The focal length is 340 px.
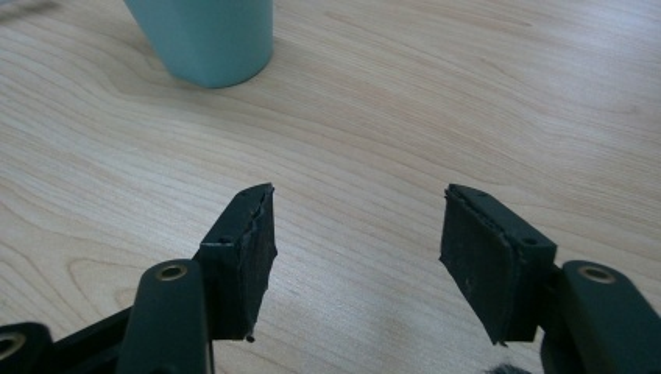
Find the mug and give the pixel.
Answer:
(208, 39)

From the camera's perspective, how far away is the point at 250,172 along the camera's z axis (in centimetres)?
17.3

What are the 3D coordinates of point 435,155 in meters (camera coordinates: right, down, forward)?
(0.057, -0.017, 0.182)

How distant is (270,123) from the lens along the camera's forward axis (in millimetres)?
190

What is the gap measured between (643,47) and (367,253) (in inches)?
9.95

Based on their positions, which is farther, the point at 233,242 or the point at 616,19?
the point at 616,19

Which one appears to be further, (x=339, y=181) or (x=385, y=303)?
(x=339, y=181)

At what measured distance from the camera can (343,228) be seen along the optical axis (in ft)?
0.518

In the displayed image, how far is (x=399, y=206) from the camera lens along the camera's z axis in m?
0.165

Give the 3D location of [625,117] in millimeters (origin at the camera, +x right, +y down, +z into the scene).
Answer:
(176, -41, 200)

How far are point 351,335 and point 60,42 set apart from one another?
0.258 meters

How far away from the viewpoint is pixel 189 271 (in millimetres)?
66

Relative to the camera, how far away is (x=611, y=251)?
0.508 feet

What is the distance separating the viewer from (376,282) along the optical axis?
145 mm

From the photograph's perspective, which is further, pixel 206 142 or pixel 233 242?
pixel 206 142

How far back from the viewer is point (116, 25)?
233mm

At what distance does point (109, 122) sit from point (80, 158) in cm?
2.6

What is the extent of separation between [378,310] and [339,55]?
16.2cm
